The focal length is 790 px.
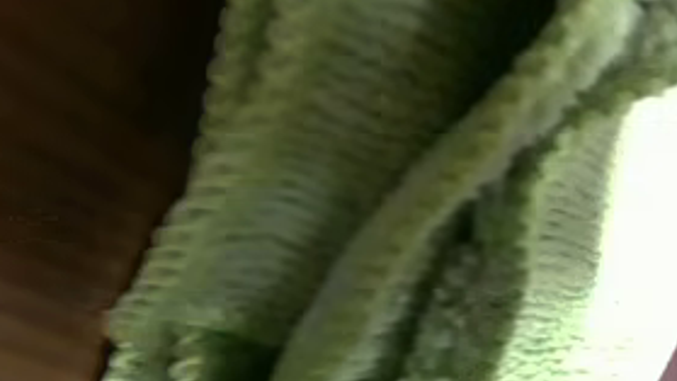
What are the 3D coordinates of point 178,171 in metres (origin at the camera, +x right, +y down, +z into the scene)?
(-0.020, -0.002, 0.103)

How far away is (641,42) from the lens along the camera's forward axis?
71mm

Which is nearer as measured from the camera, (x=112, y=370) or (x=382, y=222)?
(x=382, y=222)

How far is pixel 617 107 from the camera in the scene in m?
0.071

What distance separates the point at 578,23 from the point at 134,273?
0.208ft

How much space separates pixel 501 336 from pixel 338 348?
0.017 meters

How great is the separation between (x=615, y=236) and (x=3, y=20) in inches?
2.71

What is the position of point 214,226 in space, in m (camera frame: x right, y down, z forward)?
(-0.013, 0.004, 0.082)

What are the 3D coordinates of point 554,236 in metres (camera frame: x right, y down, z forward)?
(0.022, 0.005, 0.078)

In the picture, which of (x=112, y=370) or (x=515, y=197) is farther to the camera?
(x=112, y=370)

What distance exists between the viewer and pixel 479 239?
79 mm

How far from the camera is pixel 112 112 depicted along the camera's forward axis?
9.3 cm

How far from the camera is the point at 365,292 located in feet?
0.255

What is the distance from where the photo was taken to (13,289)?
0.091m

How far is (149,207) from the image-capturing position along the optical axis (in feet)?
0.330

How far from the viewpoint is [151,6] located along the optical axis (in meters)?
0.093

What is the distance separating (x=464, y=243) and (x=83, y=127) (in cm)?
4.4

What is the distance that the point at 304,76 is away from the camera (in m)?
0.077

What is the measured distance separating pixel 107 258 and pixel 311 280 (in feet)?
0.097
